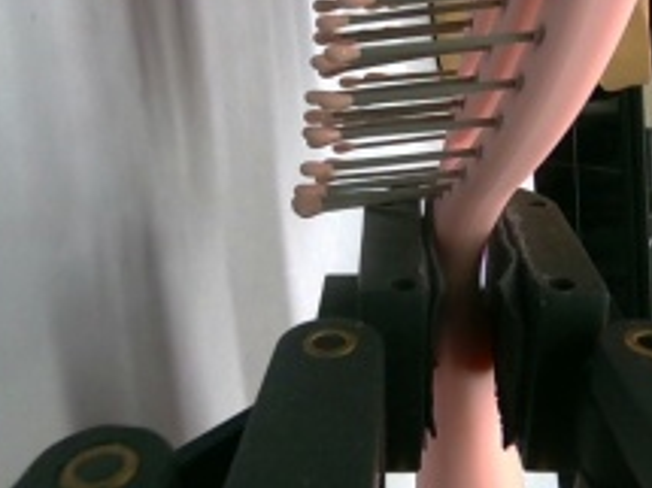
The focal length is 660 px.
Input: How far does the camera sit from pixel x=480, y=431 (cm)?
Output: 8.8
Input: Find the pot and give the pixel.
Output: Not in frame
